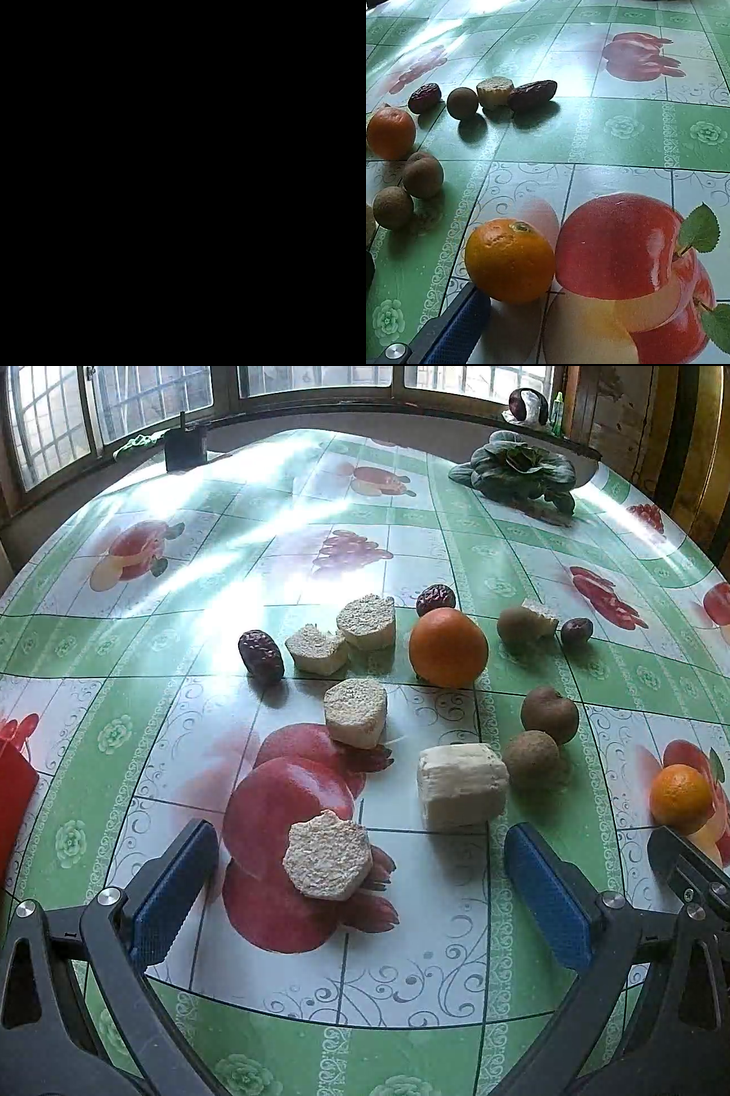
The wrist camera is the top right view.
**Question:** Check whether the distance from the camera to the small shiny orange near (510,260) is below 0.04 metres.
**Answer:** nope

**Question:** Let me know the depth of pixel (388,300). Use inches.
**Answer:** 4.9 inches or so.

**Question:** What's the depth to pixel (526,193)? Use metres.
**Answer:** I'd say 0.150 metres.

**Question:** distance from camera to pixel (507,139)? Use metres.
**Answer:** Pixel (507,139) sits about 0.179 metres away.

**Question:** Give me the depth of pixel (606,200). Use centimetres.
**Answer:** It's roughly 13.8 centimetres from the lens.

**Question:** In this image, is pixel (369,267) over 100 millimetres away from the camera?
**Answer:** yep

